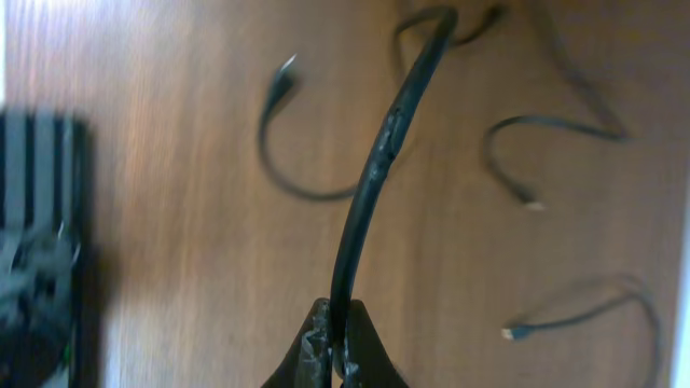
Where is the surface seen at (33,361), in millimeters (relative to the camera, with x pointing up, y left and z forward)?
(-122, 228, 253)

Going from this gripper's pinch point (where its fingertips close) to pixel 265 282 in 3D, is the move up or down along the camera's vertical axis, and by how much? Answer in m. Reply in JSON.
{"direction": "down", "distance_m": 0.058}

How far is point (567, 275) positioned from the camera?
45.2cm

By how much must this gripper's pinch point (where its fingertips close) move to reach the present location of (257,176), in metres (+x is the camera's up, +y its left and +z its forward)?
(0.053, 0.090, 0.262)

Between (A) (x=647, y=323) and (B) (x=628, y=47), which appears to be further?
(A) (x=647, y=323)

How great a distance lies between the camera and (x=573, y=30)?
435mm

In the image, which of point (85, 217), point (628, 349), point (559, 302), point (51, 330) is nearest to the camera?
point (51, 330)

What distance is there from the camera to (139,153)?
0.332 m

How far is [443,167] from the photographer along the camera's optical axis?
0.403 m

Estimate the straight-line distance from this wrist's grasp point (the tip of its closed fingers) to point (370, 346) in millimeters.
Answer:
28

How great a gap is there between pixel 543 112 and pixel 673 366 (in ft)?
1.383

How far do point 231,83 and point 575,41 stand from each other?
42.1cm

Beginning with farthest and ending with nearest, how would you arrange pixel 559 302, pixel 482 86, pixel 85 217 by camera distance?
pixel 559 302
pixel 482 86
pixel 85 217

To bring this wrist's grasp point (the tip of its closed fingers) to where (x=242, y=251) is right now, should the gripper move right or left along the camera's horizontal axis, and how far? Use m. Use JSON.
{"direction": "left", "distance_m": 0.105}

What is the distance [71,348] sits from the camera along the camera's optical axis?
289 mm

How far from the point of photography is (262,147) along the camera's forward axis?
1.171 feet

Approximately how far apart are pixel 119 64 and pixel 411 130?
0.976 feet

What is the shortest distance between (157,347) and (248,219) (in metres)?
0.154

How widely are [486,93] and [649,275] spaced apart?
354 mm

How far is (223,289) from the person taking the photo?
355 millimetres

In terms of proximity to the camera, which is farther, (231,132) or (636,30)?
(636,30)

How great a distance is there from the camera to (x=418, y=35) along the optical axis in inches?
15.29

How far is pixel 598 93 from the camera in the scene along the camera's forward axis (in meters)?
0.449

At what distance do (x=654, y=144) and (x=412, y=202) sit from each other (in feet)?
1.196

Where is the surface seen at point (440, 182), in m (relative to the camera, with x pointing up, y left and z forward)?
(0.014, -0.108, 0.404)

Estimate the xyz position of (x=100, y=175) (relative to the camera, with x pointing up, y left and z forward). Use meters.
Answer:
(0.019, 0.230, 0.325)

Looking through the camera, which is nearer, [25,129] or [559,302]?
[25,129]
